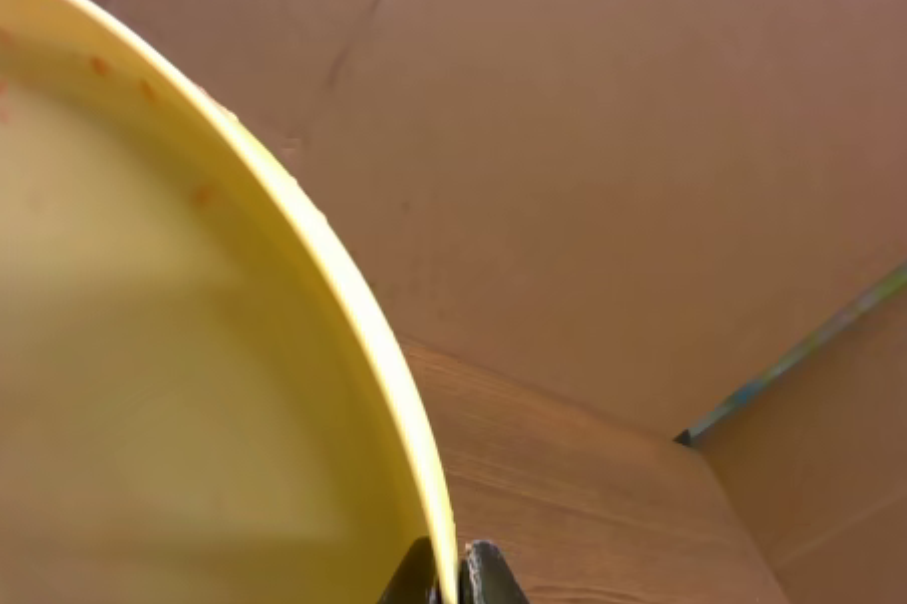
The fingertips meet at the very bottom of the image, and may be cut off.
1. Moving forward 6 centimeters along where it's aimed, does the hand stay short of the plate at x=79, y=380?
no
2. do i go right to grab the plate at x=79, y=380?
no
